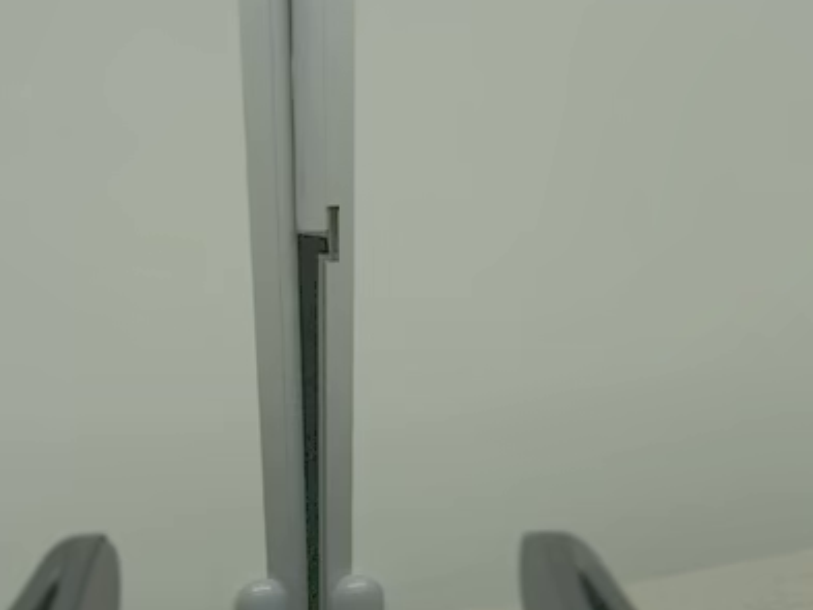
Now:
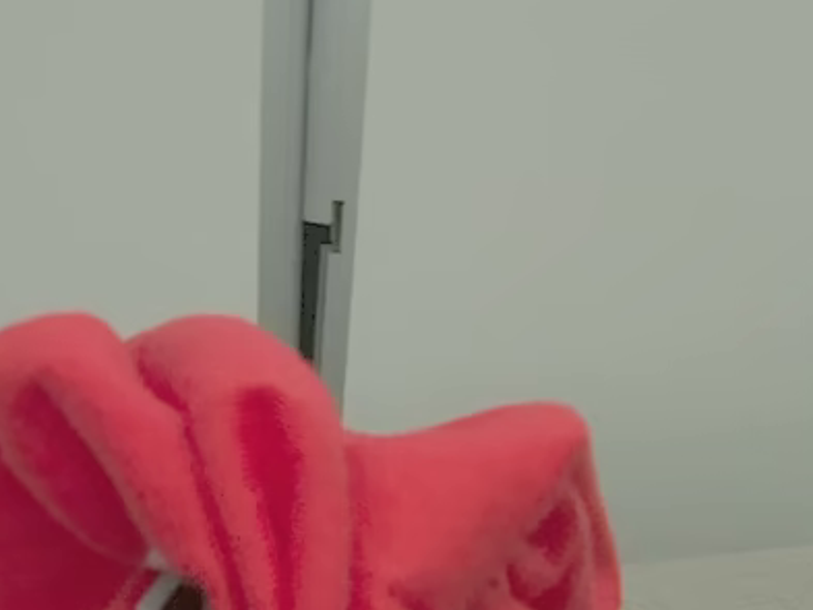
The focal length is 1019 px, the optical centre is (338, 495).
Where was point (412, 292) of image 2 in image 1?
[416, 298]
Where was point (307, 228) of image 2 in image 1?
[301, 239]
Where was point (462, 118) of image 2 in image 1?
[457, 110]
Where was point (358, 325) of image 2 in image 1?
[361, 339]
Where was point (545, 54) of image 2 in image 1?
[541, 36]
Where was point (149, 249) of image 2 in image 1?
[135, 270]
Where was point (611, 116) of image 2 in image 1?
[615, 98]
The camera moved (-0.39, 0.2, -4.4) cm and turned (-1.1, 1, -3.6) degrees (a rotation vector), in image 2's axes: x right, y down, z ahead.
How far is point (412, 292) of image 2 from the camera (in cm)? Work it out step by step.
Match in image 1: (416, 298)
Lens distortion: small
Corrected for the turn = (416, 298) rotated by (1.1, -1, 3.6) degrees = (411, 283)
Shift in y = 283 − 292 = -9 px, too small to triangulate
Depth by eye ≈ 71.8 cm
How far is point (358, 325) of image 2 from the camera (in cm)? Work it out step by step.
Match in image 1: (361, 339)
Lens distortion: small
Corrected for the turn = (361, 339) rotated by (1.1, -1, 3.6) degrees = (354, 320)
Shift in y = 320 − 325 = -5 px, too small to triangulate
Depth by eye ≈ 71.9 cm
